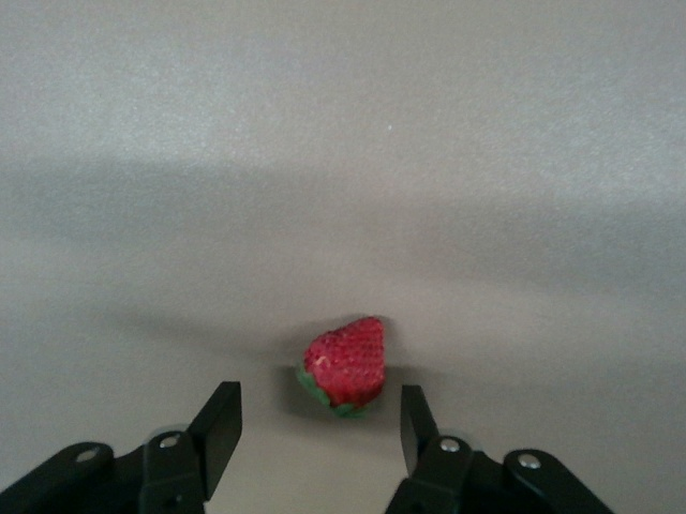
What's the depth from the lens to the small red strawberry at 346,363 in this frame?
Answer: Roughly 14.0 centimeters.
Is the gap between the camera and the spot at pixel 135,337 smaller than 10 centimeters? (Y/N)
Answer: N
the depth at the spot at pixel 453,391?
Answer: Around 16.4 centimeters.
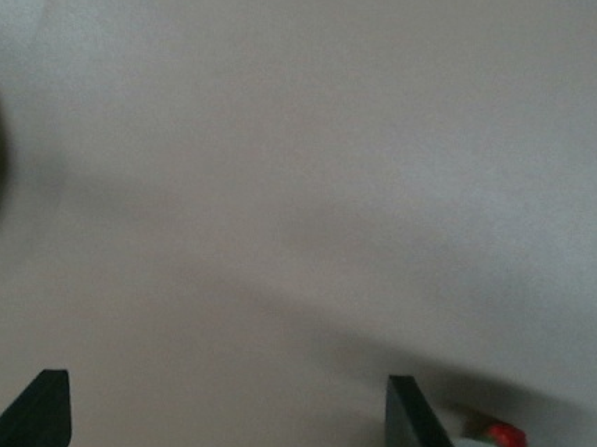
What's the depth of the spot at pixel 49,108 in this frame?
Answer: Roughly 34.1 centimeters.
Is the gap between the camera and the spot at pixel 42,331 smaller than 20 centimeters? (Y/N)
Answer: N
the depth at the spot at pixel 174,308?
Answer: Around 37.1 centimeters.
